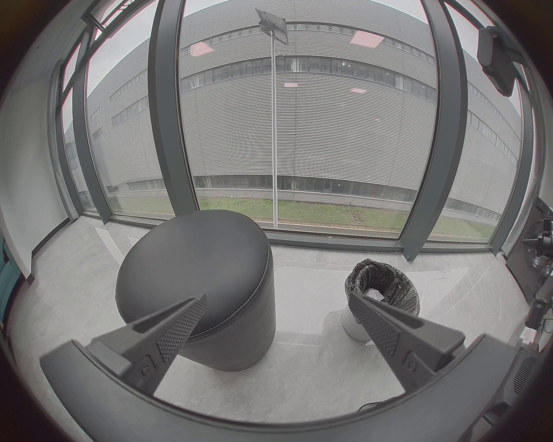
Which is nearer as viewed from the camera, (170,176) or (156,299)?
(156,299)

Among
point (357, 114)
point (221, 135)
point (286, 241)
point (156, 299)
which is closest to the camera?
point (156, 299)

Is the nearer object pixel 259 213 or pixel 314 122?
pixel 314 122

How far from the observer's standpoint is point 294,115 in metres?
0.591

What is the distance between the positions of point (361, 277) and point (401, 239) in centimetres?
68.0

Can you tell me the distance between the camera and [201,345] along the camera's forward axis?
157 mm

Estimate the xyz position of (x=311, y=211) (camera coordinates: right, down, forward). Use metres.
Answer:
(0.196, -0.055, 0.840)

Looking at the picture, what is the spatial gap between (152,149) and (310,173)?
3.268 ft

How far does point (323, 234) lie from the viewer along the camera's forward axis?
900 mm

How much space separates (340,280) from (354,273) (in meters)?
0.271

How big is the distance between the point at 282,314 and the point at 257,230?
0.434m

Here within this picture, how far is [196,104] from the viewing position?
0.595 metres

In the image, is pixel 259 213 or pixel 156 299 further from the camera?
pixel 259 213

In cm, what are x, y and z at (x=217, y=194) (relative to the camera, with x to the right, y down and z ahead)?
(-35.9, -16.4, 86.5)

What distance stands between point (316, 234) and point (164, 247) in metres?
0.806

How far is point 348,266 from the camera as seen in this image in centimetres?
76.1

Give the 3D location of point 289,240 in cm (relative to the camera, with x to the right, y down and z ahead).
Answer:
(7.5, 11.2, 87.3)

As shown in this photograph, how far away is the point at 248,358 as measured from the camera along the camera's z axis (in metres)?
0.275

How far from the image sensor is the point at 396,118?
0.503m

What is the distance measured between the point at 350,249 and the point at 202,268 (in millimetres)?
847

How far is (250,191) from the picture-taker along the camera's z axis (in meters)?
0.826

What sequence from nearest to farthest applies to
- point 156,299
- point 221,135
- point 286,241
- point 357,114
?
1. point 156,299
2. point 357,114
3. point 221,135
4. point 286,241

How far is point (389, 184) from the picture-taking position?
0.679 meters
